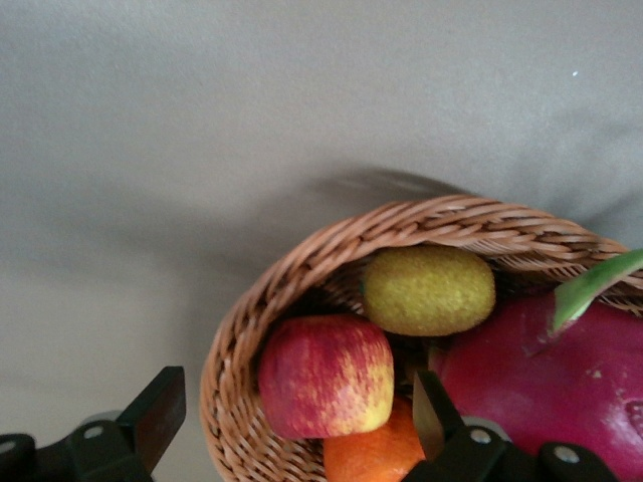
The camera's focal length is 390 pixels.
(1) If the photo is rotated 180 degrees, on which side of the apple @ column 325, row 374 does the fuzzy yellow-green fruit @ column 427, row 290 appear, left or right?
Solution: left
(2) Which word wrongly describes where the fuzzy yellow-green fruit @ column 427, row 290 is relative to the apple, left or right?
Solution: left
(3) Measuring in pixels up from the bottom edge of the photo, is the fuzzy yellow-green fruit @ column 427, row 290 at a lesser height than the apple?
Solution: no
